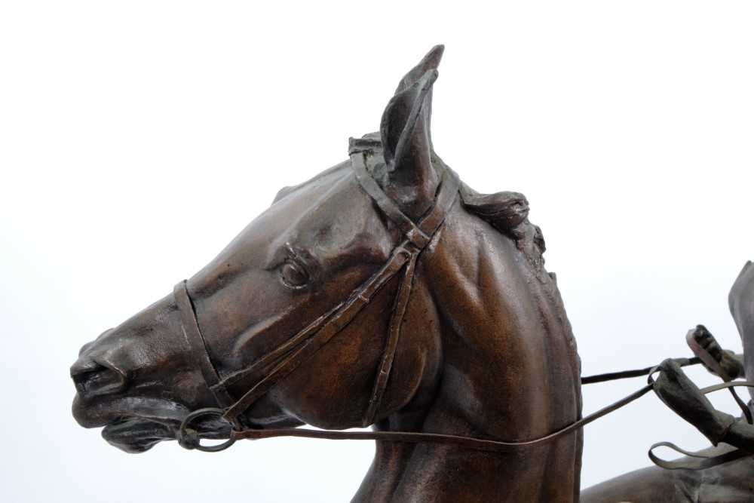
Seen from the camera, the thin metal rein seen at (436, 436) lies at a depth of 0.44 m.
